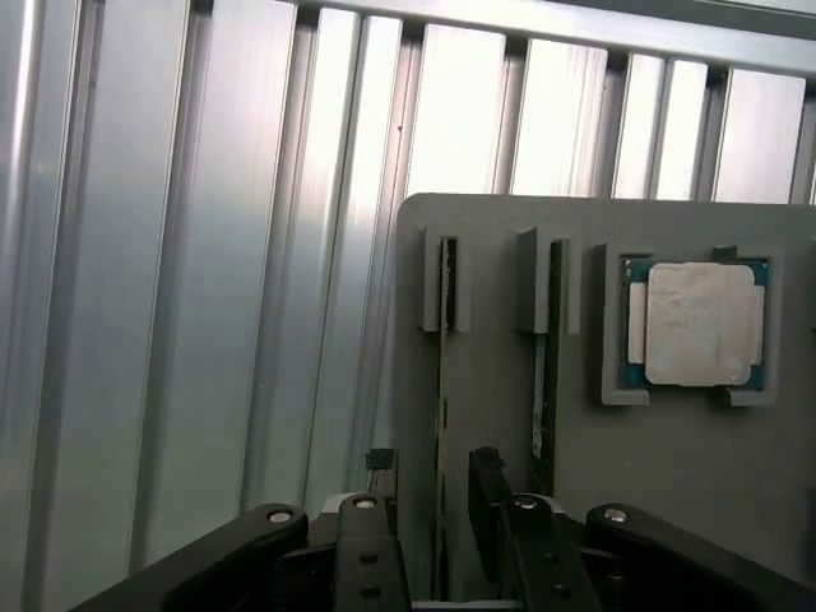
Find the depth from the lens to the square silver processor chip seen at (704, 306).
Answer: ~17.5 cm.
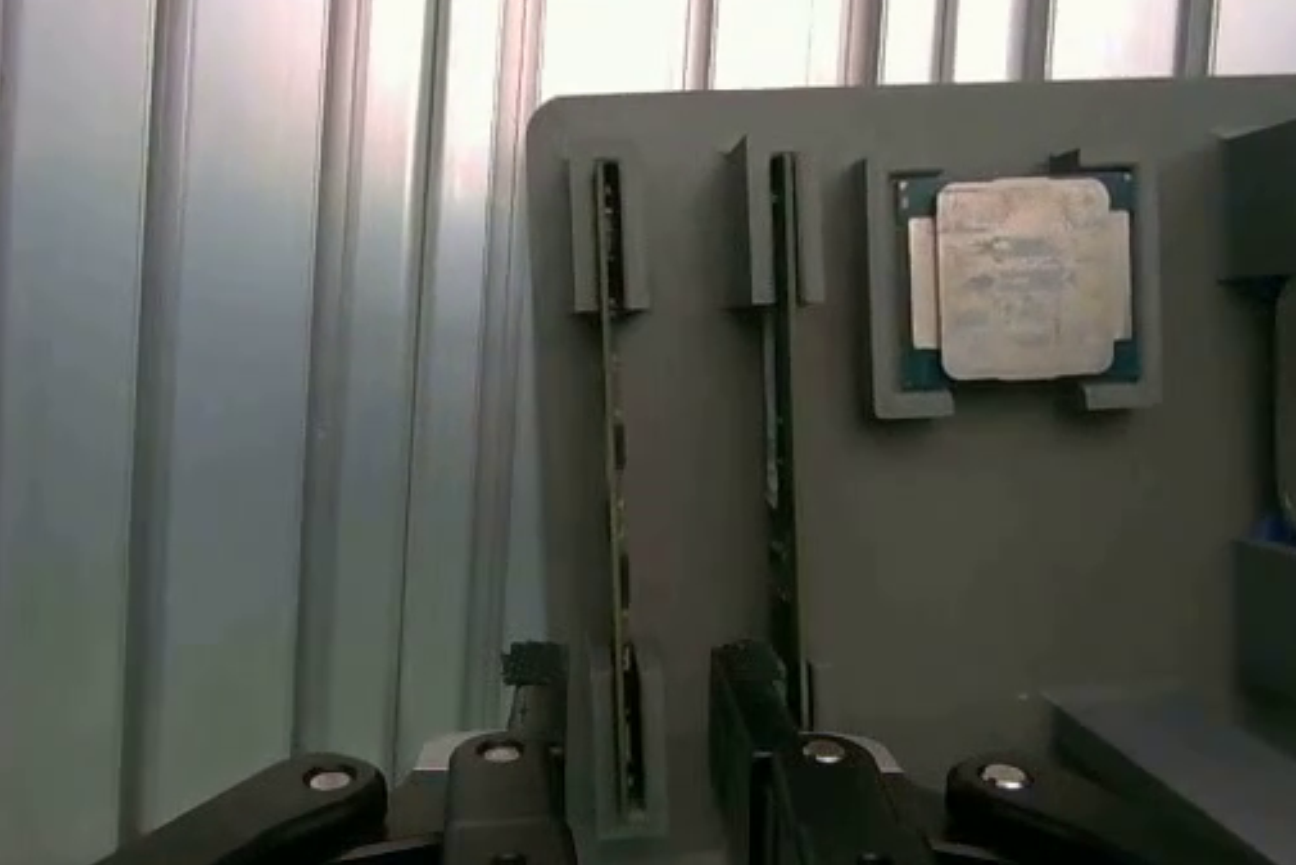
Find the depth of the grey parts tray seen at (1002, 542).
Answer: ~23.2 cm.
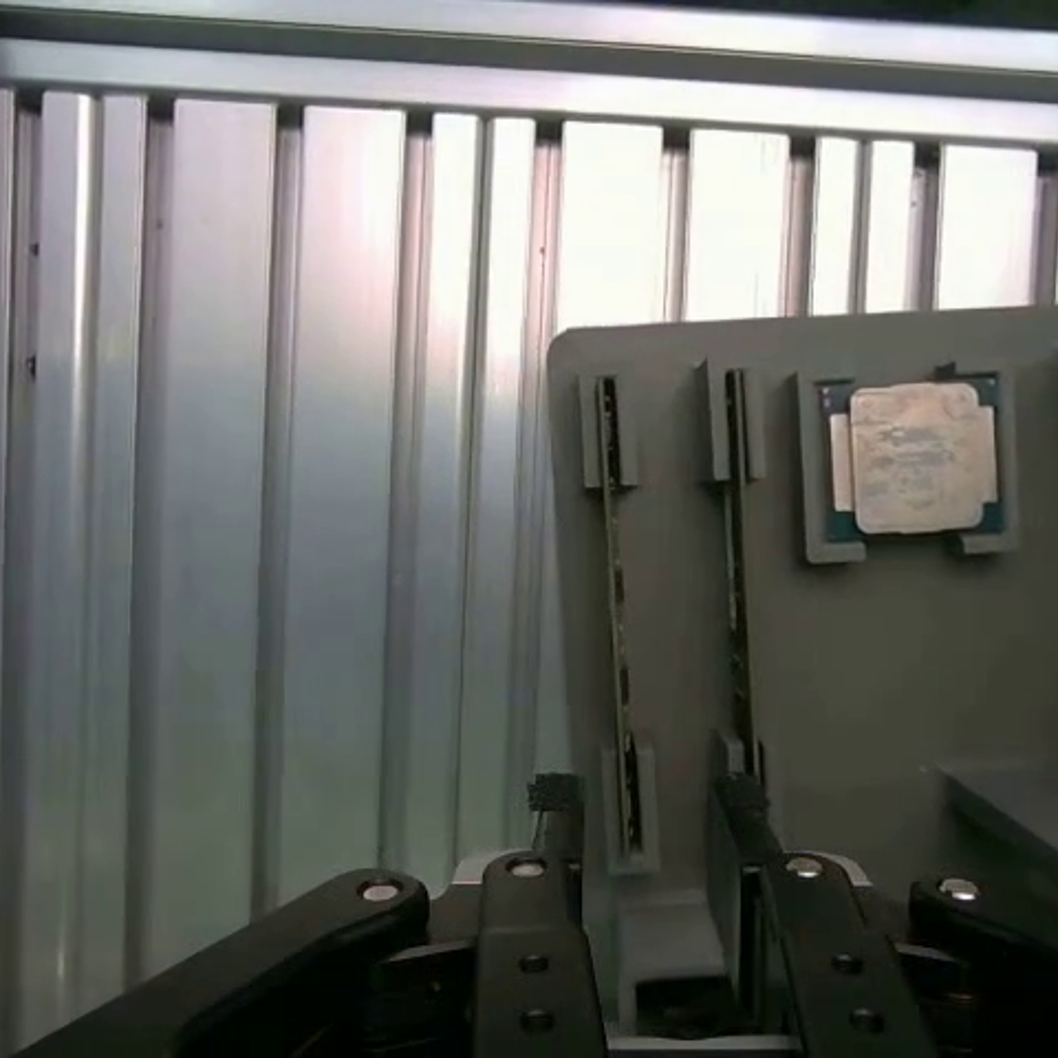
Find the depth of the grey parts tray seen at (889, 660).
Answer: ~26.8 cm.
